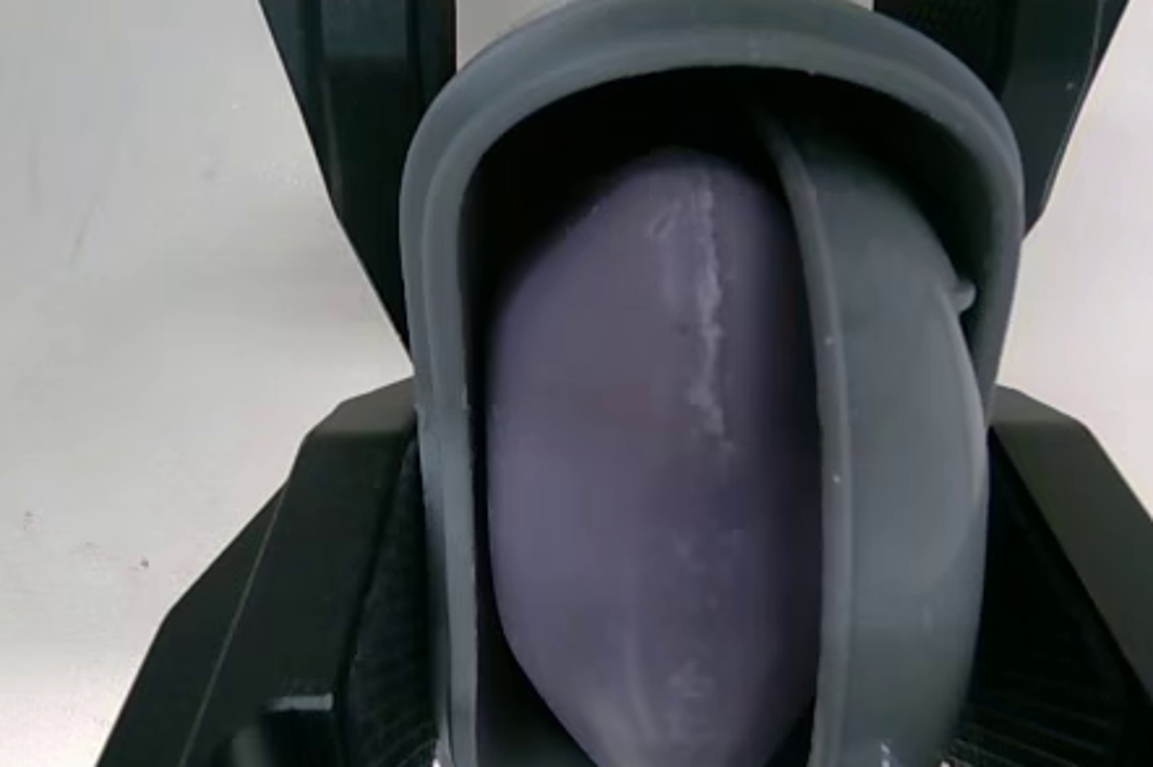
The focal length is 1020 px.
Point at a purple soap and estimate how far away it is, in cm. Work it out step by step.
Location: (650, 413)
Edges: (490, 486), (818, 477)
Apparent size = √((818 - 490)² + (486 - 477)²) = 328 px
True size ≈ 2.0 cm
Depth = focal length · true size / apparent size = 1020 · 2.0 / 328 = 6.2 cm
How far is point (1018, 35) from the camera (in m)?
0.074
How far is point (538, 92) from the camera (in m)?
0.065
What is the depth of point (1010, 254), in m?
0.072
